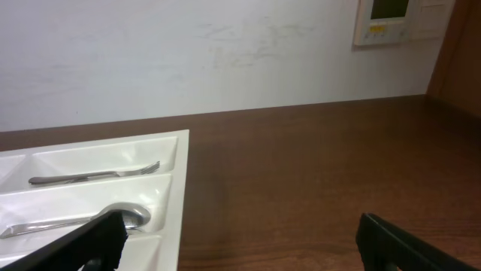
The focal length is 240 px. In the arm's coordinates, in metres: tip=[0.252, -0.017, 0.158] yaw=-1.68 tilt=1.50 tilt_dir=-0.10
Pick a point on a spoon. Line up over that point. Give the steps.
Spoon: at (136, 214)
Going straight down, the gripper lands: below the image
Gap right in the image: about -0.146 m
Gap up in the image: about 0.163 m
Image right, in the arm's axes = (cos(yaw), sin(yaw)) = (cos(-1.68), sin(-1.68)) = (-0.109, -0.994)
Image up, in the arm's axes = (-sin(yaw), cos(yaw)) = (0.994, -0.109)
Move = gap right * image right + gap up * image up = -0.146 * (-0.109, -0.994) + 0.163 * (0.994, -0.109) = (0.178, 0.127) m
Goal = tip + move = (0.252, -0.017) + (0.178, 0.127) = (0.430, 0.110) m
Length of the move = sqrt(0.178^2 + 0.127^2) = 0.219 m
Lined up before the move (within 0.02 m)? 0.219 >= 0.02, so no
